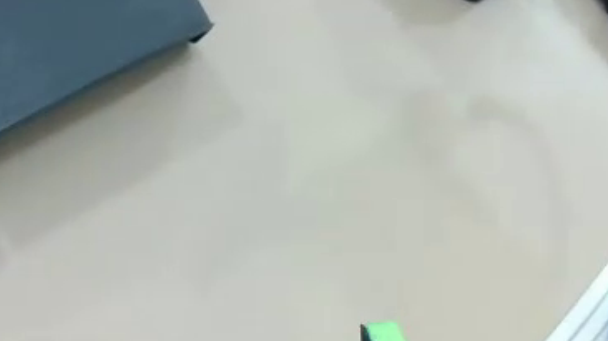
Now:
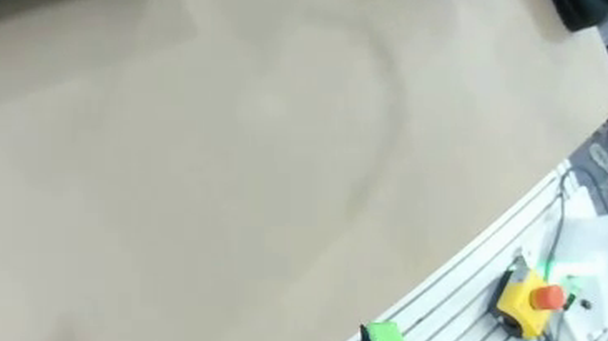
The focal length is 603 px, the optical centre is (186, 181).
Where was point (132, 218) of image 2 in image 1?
[202, 339]
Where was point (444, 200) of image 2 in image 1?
[551, 245]
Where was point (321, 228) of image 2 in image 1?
[417, 310]
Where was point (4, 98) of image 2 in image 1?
[44, 230]
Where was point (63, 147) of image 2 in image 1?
[116, 273]
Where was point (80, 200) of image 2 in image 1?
[142, 328]
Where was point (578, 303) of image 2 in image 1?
out of view
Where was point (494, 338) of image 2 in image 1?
out of view
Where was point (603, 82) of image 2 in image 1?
out of view
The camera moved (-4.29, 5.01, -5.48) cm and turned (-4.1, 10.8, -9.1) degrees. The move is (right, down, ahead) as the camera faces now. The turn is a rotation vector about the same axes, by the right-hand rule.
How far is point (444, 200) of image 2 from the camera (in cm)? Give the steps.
In image 1: (551, 245)
Lens distortion: too large to triangulate
Depth: about 62.5 cm
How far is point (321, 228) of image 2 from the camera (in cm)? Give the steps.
In image 1: (417, 310)
Lens distortion: too large to triangulate
Depth: about 56.1 cm
